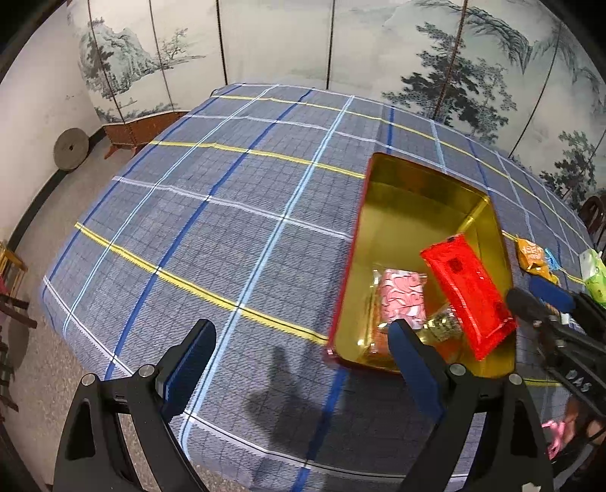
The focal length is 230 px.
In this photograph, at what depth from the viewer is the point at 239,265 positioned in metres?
0.22

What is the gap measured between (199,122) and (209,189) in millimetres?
231

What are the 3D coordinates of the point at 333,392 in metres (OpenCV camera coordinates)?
(0.025, 0.109, 0.165)

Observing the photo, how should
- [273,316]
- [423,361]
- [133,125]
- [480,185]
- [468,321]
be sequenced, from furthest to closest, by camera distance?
[133,125] → [480,185] → [273,316] → [468,321] → [423,361]

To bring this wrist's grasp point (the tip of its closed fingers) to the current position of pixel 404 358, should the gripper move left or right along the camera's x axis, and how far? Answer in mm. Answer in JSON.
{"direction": "right", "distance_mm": 44}

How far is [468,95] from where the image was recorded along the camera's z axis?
600 millimetres

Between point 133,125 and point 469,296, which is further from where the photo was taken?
point 133,125

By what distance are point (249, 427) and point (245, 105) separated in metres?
0.55

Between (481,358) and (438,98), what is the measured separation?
1.01 meters

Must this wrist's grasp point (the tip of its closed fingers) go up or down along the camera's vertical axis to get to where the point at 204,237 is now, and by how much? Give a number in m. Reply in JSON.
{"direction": "up", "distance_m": 0.056}

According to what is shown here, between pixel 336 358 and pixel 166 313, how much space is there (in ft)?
0.53

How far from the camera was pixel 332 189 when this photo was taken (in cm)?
28.1

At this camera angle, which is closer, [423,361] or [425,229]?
[423,361]

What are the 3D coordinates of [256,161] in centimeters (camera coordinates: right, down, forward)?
(-6.4, -13.7, 30.8)

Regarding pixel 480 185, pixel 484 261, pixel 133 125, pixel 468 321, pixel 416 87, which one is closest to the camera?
pixel 468 321

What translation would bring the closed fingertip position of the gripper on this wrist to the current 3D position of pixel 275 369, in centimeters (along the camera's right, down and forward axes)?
(-2.1, 5.6, 4.4)

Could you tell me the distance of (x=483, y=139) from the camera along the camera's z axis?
74.0 centimetres

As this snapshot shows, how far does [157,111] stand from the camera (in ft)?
3.62

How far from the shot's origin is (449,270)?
6.73 inches

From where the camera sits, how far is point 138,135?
4.161 ft

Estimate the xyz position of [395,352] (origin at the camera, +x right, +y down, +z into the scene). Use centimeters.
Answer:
(4.3, 4.4, 9.7)

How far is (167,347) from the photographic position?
6.92 inches

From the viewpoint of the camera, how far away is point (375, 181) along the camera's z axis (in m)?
0.28

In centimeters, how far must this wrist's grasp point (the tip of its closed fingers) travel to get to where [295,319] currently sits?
6.9

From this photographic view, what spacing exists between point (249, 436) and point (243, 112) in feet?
1.69

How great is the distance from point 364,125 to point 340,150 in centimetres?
12.0

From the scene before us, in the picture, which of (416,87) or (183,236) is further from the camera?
(416,87)
